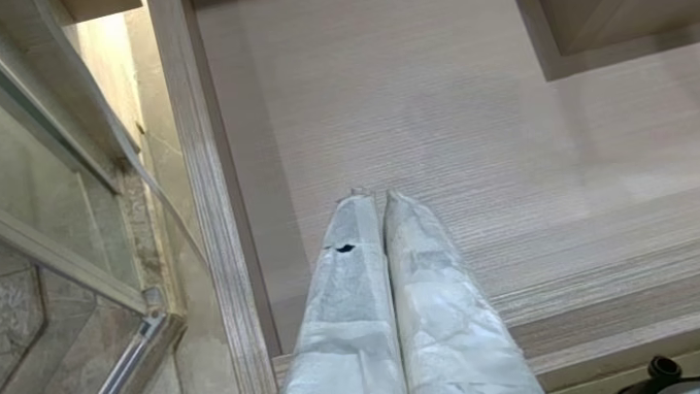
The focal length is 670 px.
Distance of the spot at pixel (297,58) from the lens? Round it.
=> 46 cm
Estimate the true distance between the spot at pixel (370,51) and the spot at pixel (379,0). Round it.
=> 4 cm
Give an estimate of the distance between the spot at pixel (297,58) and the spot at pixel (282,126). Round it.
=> 5 cm
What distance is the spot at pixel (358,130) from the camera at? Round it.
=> 45 cm
